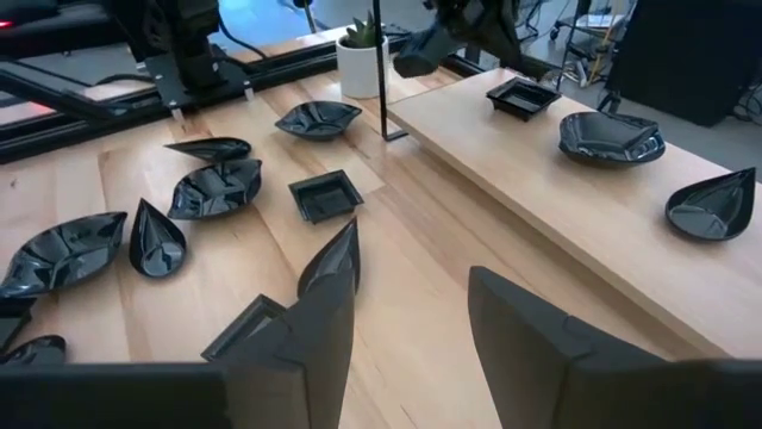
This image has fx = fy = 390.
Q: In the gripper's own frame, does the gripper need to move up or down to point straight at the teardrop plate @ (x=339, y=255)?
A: down
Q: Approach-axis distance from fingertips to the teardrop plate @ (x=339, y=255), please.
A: 7.9 inches
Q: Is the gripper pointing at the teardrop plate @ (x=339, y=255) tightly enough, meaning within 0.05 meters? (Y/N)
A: N
